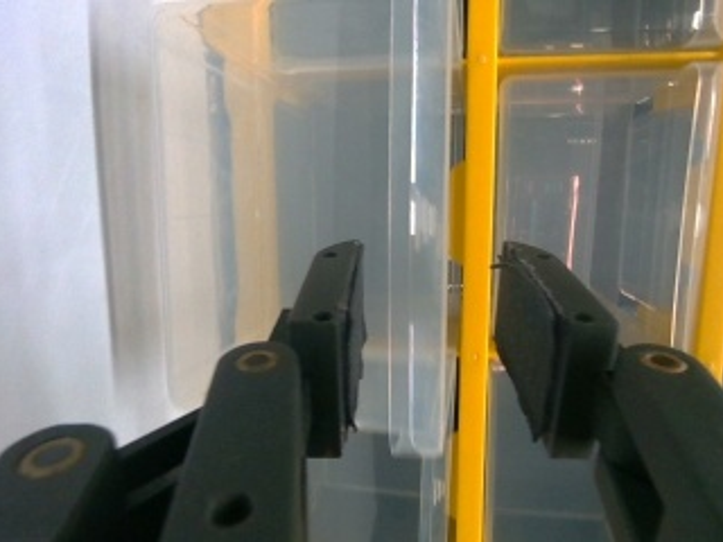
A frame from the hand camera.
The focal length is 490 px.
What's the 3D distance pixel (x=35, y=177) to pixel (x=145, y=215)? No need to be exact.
46 mm.

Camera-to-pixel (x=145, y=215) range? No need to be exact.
177 mm.

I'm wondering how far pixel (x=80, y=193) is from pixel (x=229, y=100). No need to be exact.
87 mm.

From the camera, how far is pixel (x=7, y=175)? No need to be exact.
124 mm.

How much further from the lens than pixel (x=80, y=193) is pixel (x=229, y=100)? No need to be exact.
66 mm.

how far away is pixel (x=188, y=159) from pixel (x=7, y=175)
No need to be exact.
82 mm.

